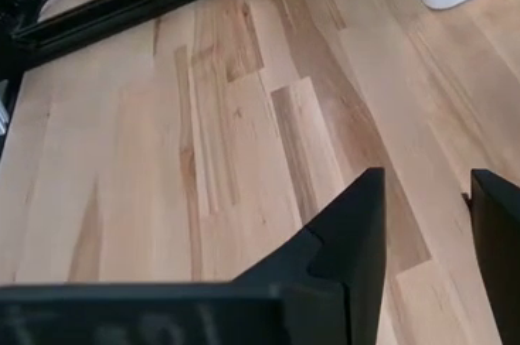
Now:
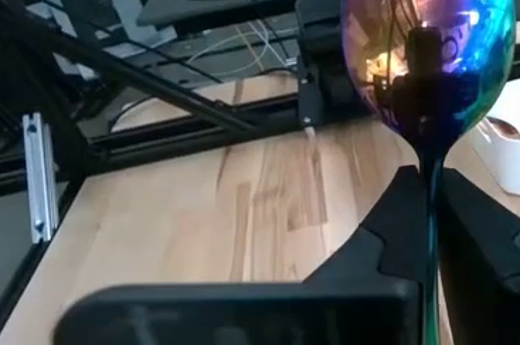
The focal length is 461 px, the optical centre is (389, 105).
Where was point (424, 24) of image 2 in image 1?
out of view
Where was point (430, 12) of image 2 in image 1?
out of view
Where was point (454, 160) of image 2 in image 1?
out of view
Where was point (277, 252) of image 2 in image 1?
[220, 103]
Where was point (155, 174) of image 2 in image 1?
[91, 56]
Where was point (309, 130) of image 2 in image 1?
out of view
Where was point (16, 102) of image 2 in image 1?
out of view
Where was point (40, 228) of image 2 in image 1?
out of view
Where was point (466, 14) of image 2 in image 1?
out of view
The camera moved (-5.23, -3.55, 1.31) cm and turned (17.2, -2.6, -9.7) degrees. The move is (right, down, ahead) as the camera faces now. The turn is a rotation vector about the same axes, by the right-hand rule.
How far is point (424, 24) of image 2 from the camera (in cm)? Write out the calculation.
Match in image 1: out of view, so can't triangulate
Estimated depth ≈ 9.0 cm
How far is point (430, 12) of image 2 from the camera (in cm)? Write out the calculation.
Match in image 1: out of view, so can't triangulate
Estimated depth ≈ 9.0 cm
